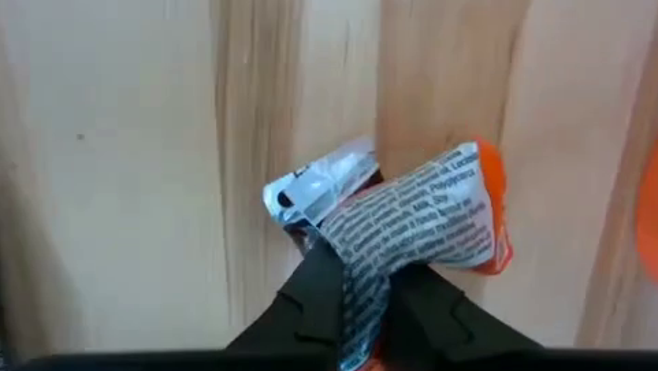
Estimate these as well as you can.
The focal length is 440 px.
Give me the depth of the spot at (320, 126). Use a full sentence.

The distance between the lens and the spot at (320, 126) is 12.4 centimeters.

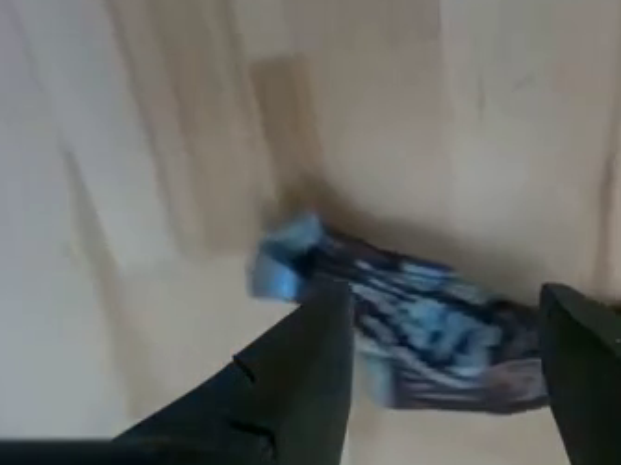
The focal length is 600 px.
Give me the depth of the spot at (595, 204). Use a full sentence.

The distance between the lens and the spot at (595, 204) is 14.6 centimeters.

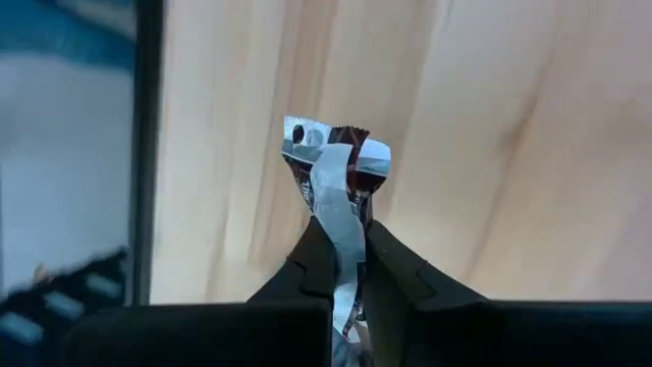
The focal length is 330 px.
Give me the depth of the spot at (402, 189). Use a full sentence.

The distance between the lens and the spot at (402, 189) is 15.3 centimeters.

